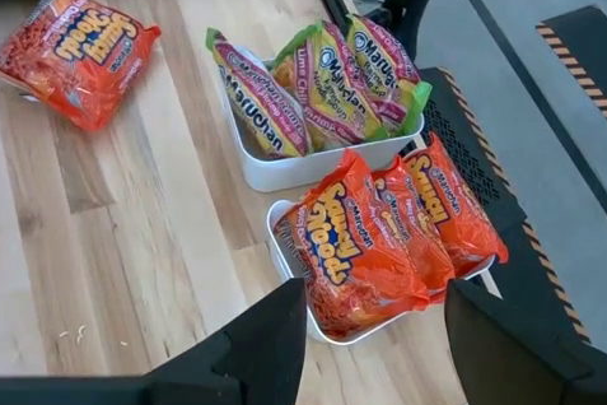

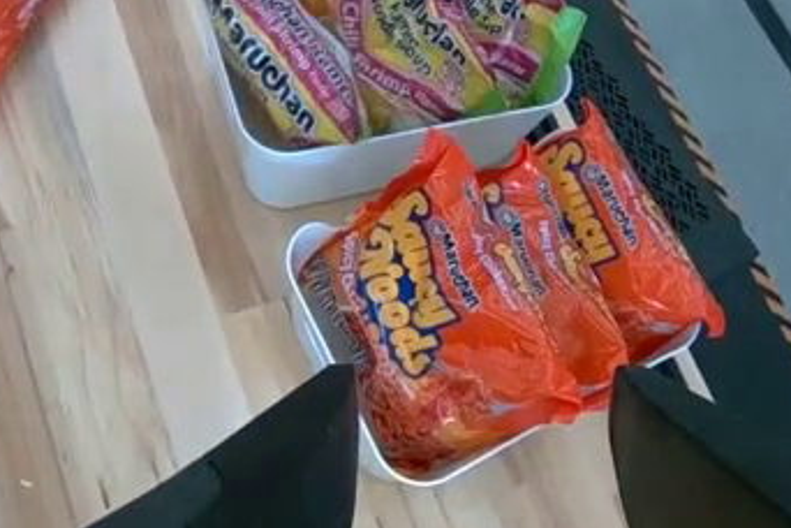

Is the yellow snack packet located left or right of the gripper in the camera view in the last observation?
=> right
